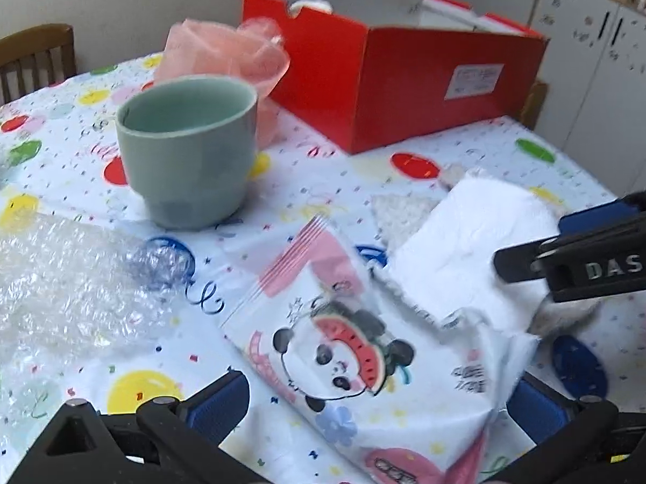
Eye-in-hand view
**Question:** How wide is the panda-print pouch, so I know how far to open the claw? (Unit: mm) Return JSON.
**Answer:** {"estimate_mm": 60}

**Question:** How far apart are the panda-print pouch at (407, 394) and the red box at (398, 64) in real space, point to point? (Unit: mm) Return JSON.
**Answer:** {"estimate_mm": 244}

